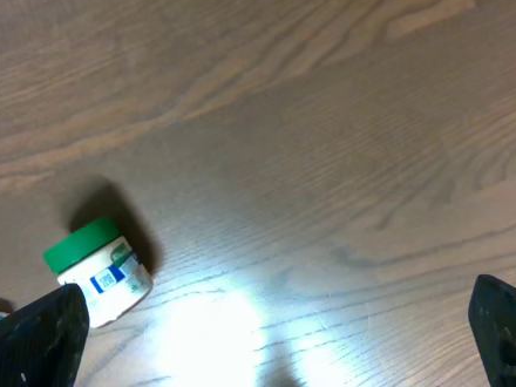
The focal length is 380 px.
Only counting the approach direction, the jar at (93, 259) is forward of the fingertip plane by 19.1 cm.
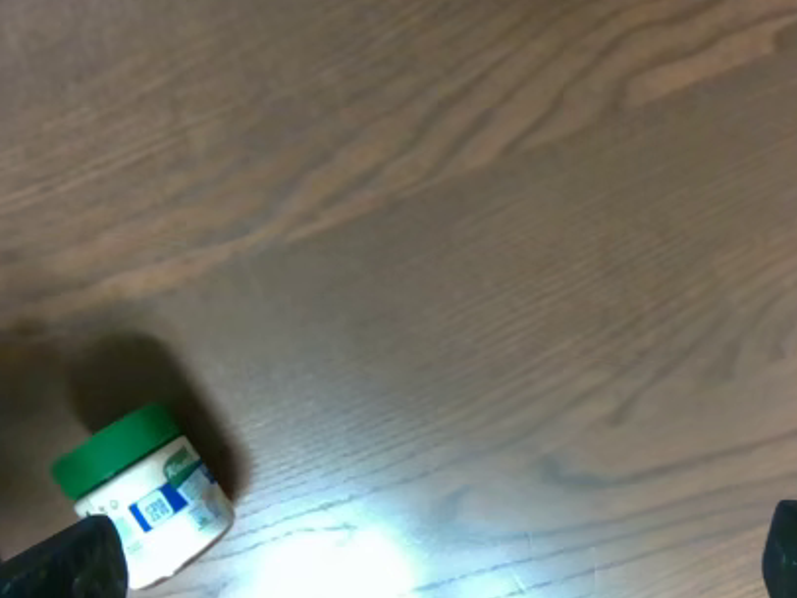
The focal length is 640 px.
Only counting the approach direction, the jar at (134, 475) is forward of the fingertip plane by 19.1 cm.
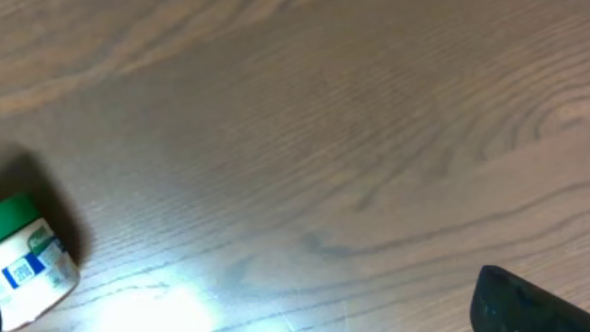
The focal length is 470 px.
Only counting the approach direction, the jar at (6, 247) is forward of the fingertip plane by 19.1 cm.
